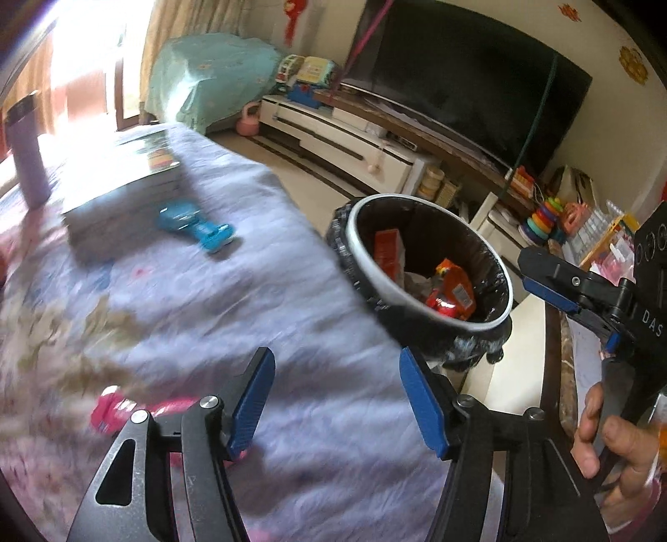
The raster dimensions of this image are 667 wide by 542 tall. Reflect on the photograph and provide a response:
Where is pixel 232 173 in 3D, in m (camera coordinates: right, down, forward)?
(-0.130, -0.141, 0.290)

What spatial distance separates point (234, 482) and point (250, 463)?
0.018m

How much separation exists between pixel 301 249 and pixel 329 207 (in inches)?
36.98

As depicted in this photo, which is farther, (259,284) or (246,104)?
(246,104)

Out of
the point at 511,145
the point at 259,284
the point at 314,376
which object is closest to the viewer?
the point at 314,376

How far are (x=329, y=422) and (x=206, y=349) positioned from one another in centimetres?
9.6

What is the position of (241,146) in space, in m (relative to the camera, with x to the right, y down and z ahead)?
(-0.562, -0.833, 1.337)

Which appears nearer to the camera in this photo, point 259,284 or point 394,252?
point 259,284

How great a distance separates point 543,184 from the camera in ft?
2.972

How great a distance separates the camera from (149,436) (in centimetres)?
5.1

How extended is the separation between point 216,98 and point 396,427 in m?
1.684

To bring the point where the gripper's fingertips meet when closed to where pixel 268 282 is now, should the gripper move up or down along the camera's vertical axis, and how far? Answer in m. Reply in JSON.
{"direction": "up", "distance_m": 0.036}

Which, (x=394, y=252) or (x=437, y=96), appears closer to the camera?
(x=394, y=252)

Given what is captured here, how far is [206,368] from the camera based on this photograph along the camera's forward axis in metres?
0.151

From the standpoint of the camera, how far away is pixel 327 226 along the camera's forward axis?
103.5 centimetres

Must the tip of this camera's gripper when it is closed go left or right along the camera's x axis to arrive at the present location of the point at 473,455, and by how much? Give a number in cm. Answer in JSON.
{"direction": "right", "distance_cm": 3.7}

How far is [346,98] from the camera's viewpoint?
1058mm

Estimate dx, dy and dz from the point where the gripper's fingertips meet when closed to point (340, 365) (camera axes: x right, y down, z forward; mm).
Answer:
(5, 22, 47)

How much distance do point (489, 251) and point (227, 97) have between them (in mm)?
1616

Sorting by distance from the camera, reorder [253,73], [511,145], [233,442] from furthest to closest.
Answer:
1. [253,73]
2. [511,145]
3. [233,442]

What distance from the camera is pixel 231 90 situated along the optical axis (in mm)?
1128

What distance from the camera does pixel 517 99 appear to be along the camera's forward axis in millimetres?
670

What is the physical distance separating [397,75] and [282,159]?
2.587 feet

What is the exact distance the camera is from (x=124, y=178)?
20.6 cm

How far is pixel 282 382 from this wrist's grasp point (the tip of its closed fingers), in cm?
5.5

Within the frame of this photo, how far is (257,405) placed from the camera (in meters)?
0.086

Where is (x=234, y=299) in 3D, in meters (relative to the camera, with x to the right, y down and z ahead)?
(-0.077, 0.012, 0.187)
